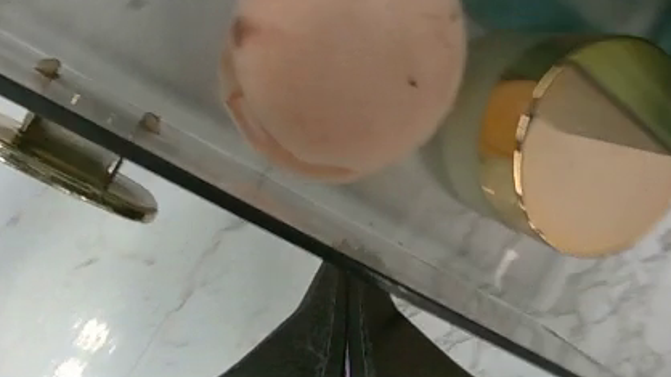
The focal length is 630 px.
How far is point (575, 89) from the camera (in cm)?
14.3
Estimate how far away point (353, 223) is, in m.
0.193
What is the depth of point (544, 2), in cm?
19.7
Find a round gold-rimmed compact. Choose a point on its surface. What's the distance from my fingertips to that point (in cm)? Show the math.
Where the fingertips would meet: pixel (348, 272), depth ≈ 14.9 cm
Round gold-rimmed compact: pixel (569, 133), depth ≈ 14.5 cm
Ahead = object depth − fingertip depth = 14.5 − 14.9 = -0.4 cm
Right of the fingertips ≈ 5.1 cm
Down from the fingertips ≈ -3.2 cm
Straight-line distance = √(ahead² + right² + down²) = √((-0.4)² + 5.1² + (-3.2)²) = 6.0 cm
